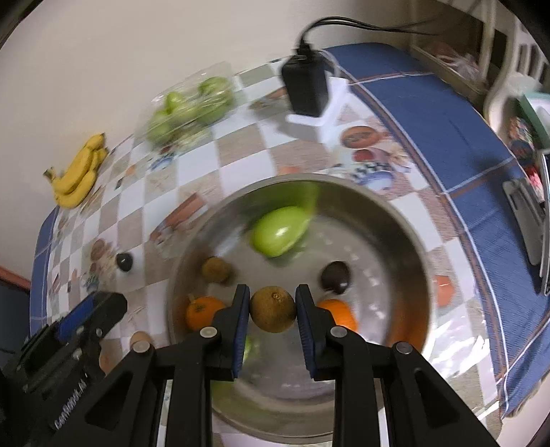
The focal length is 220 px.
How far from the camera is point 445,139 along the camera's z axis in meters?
0.205

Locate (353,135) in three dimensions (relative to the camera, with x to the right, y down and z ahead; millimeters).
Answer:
(95, -108, 240)

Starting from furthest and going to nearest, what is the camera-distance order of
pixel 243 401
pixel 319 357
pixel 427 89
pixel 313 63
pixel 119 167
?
pixel 119 167
pixel 427 89
pixel 313 63
pixel 243 401
pixel 319 357

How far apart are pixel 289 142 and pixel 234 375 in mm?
251

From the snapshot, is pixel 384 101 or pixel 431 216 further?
pixel 384 101

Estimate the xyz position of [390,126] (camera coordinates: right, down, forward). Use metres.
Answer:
(0.147, -0.125, 0.232)

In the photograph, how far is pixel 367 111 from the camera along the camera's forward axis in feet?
0.822

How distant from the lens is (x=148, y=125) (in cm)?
29.6

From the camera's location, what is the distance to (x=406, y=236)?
0.151 meters

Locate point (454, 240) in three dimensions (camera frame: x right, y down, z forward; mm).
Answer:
(175, 14, 161)

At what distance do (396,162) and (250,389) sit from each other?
27.3cm

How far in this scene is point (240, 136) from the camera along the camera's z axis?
28.5 centimetres

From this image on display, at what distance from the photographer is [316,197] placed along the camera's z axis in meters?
0.198

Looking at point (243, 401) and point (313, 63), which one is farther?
point (313, 63)

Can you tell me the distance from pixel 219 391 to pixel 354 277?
0.519 feet

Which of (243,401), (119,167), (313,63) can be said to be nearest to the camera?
(243,401)

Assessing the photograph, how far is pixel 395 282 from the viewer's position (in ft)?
0.531

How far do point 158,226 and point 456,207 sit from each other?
1.160ft

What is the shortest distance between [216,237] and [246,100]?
9.65 inches

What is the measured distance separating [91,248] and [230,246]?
30.0 cm

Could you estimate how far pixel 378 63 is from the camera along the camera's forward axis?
29.7 cm

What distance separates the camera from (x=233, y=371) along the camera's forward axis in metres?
0.062

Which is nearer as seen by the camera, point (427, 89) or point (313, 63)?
point (313, 63)
